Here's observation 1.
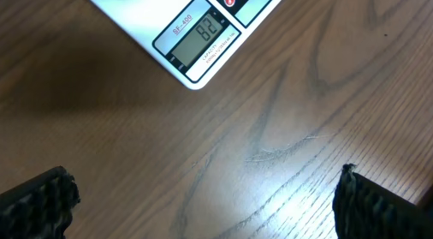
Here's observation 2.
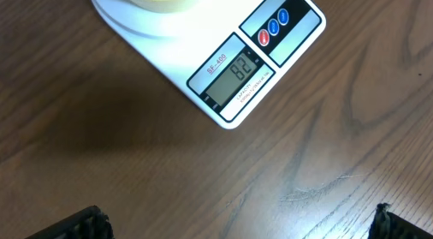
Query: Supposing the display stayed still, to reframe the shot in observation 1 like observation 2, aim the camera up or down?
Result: Up.
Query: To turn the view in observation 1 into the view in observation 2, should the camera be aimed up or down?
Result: Up.
